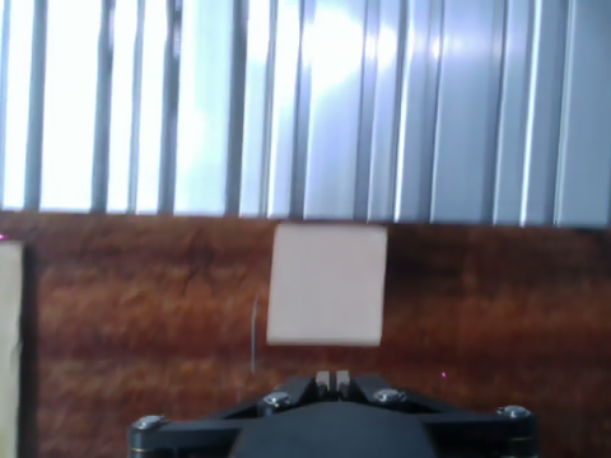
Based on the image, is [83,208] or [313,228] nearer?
[313,228]

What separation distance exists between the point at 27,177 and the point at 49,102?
4.7 cm

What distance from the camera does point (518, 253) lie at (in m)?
0.354

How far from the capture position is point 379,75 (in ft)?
1.165

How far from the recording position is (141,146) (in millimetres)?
360

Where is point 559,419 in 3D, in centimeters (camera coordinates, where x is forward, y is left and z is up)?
(35.6, -16.0, -12.0)

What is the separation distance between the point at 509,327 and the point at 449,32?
0.618ft

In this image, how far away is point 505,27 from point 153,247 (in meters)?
0.257

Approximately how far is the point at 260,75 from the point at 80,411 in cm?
23.3

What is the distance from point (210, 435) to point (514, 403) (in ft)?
0.957

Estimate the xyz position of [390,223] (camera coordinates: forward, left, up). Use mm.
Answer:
(356, -53, 4)

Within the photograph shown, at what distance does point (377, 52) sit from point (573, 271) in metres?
0.184

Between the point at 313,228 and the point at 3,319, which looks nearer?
the point at 313,228

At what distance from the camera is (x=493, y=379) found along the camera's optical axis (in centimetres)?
35.7

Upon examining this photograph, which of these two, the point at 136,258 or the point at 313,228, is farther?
the point at 136,258

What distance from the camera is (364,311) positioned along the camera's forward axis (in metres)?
0.296

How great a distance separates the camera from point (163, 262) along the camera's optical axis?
360mm

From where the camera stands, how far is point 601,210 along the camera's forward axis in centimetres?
35.3

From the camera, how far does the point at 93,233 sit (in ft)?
1.182

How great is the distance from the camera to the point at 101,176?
0.362 metres

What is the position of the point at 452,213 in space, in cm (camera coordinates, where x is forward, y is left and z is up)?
(35.6, -9.3, 1.0)
